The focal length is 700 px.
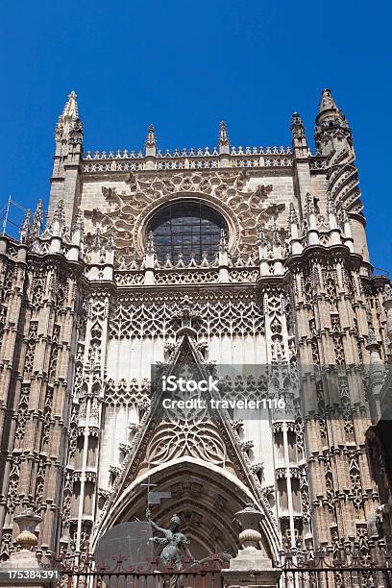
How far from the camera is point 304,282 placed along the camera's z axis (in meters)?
18.0

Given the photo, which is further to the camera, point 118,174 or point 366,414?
point 118,174

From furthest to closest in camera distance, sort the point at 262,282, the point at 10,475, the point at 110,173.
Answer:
the point at 110,173
the point at 262,282
the point at 10,475

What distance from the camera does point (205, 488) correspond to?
1669 cm

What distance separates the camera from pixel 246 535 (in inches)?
391

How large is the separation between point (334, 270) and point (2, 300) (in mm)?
8410

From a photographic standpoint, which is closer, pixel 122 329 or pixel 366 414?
pixel 366 414

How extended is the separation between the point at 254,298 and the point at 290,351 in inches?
82.2

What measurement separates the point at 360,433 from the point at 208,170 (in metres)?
10.3

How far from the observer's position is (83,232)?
65.9 feet

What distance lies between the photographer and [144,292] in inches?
753

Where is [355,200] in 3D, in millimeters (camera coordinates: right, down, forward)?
(4852, -2841, 21172)

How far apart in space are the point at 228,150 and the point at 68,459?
11477 millimetres

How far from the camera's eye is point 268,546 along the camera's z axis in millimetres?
15398

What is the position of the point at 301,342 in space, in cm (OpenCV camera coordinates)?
(258, 119, 1709)

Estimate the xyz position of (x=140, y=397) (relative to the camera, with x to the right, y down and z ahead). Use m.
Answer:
(-1.39, 2.59, 17.53)

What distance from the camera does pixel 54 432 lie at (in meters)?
16.0

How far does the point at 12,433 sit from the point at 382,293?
10195 millimetres

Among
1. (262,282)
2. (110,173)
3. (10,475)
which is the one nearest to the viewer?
(10,475)

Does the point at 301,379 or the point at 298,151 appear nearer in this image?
the point at 301,379

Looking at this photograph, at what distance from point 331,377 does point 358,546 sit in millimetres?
3802

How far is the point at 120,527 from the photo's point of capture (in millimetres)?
15422

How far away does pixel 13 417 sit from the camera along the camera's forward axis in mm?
15906
